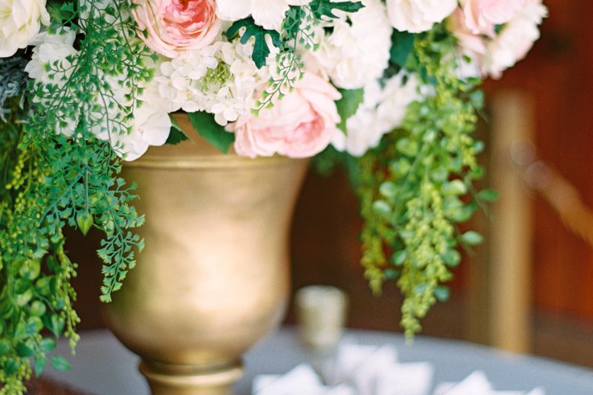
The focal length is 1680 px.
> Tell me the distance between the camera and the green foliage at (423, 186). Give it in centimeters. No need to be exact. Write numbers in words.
one hundred forty-eight centimetres
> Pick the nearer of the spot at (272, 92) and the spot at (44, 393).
the spot at (272, 92)
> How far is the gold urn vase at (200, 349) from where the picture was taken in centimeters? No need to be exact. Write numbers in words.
one hundred forty-three centimetres
